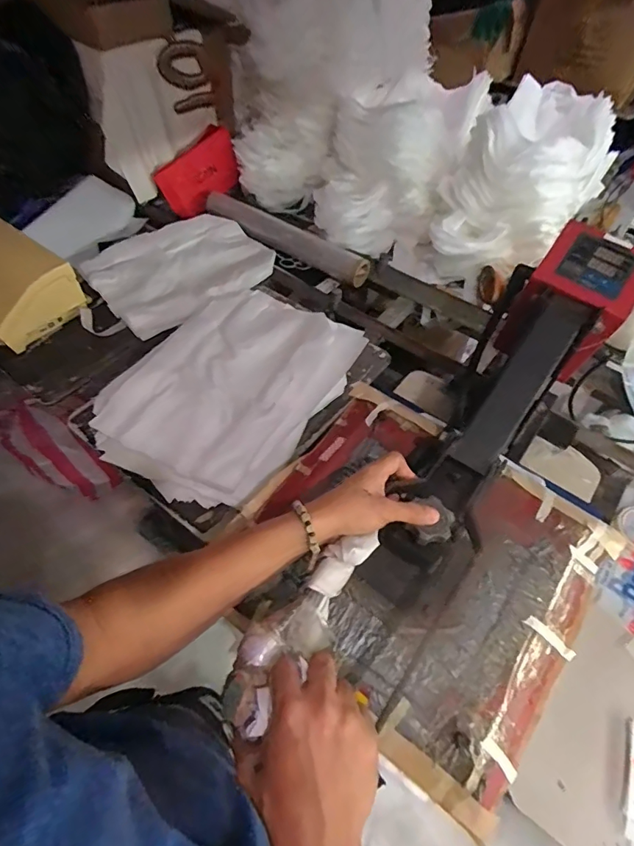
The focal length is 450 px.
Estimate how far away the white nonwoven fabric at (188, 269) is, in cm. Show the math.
Edge pixels: (107, 307), (248, 236)
Physical span ≈ 37.4 cm
Span in pixels = √((248 - 107)² + (307 - 236)²) = 158 px
Depth = focal length · physical span / span in pixels = 450 · 37.4 / 158 = 106.5 cm
